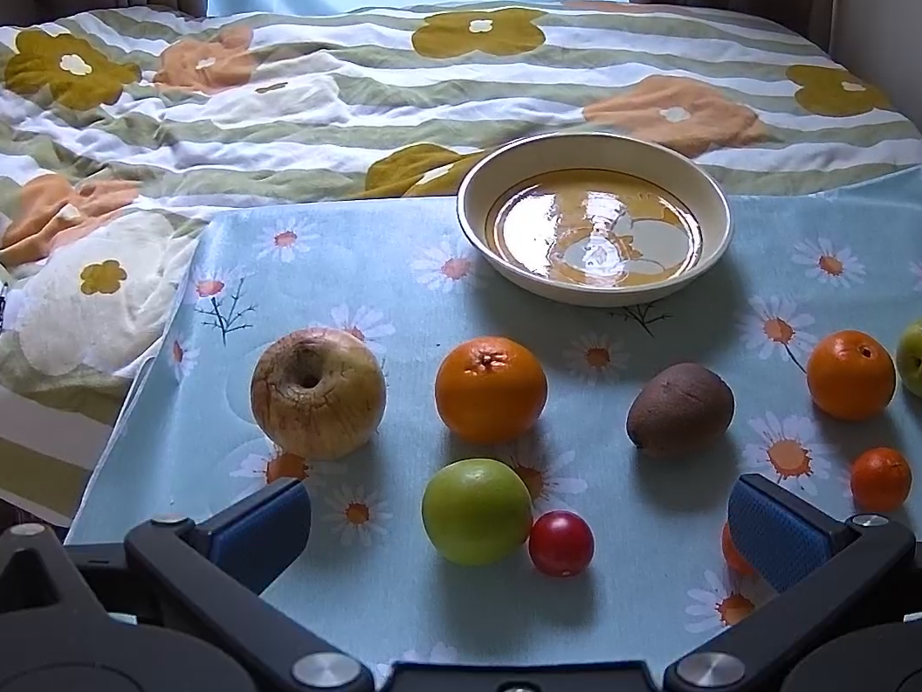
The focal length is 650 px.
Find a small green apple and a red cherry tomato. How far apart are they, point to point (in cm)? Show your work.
Small green apple: at (478, 512), depth ~ 28.6 cm
Red cherry tomato: at (560, 543), depth ~ 29.4 cm
Offset in the image plane ~ 4.2 cm
Depth offset = 29.4 - 28.6 = 0.8 cm
Total distance = sqrt(offset in the image plane**2 + depth offset**2) = sqrt(4.2**2 + 0.8**2) = 4.3 cm
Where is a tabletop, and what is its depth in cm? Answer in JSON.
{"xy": [617, 612], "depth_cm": 29.0}
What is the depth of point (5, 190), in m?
0.807
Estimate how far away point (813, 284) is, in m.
0.449
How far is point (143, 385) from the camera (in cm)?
34.2
